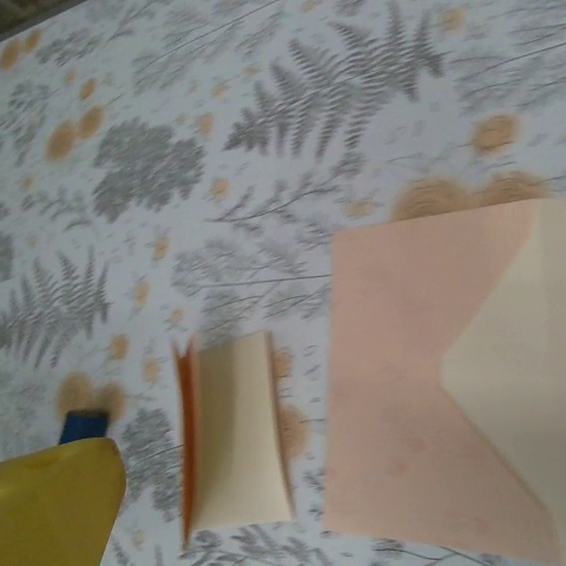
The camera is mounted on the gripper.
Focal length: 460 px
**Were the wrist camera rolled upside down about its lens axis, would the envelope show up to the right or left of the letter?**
left

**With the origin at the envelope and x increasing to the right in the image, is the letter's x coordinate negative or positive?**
negative

